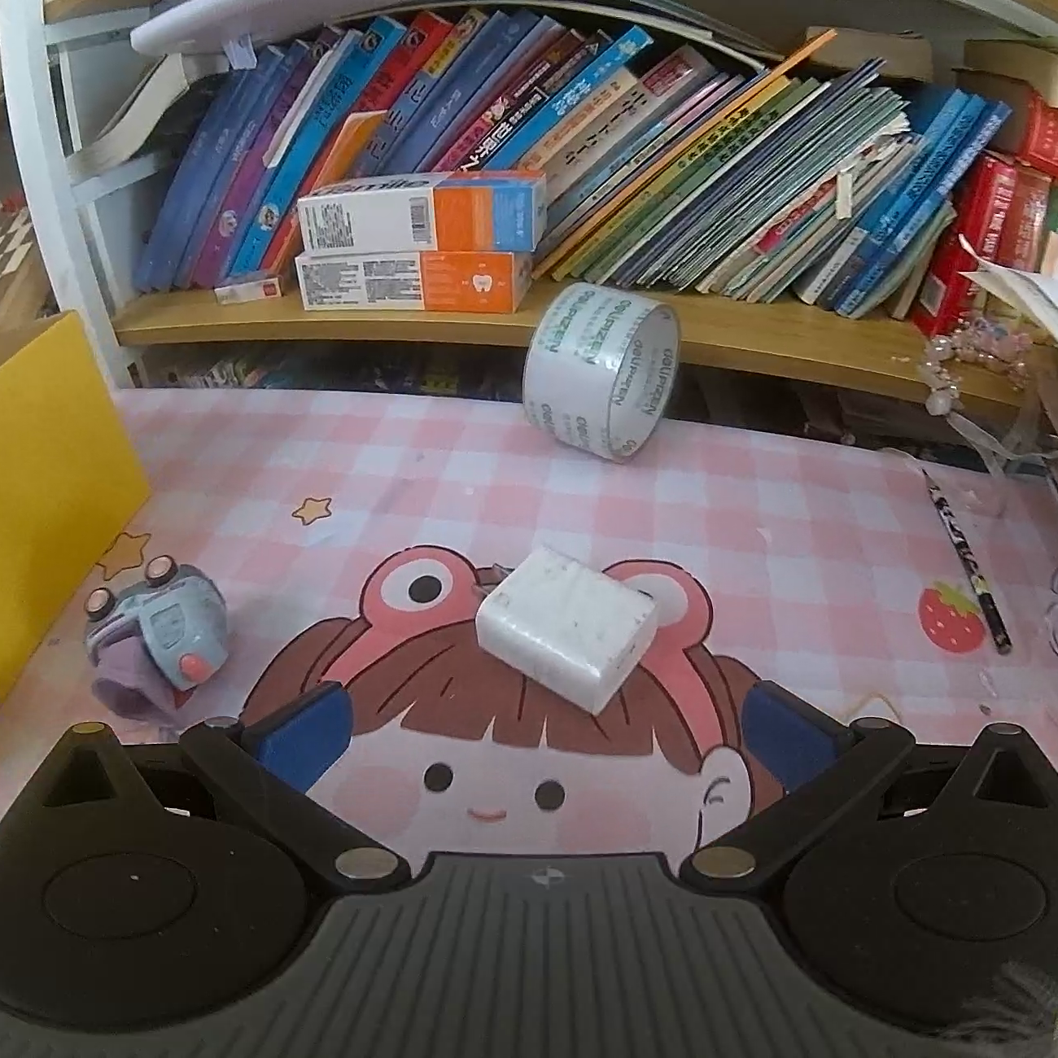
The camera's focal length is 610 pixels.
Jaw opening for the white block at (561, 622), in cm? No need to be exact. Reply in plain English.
About 5 cm across.

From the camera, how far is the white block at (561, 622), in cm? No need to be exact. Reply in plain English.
Its depth is about 20 cm.

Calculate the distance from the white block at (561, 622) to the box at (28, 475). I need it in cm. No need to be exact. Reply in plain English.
About 25 cm.

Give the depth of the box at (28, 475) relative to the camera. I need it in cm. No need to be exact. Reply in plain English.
Looks like 20 cm.

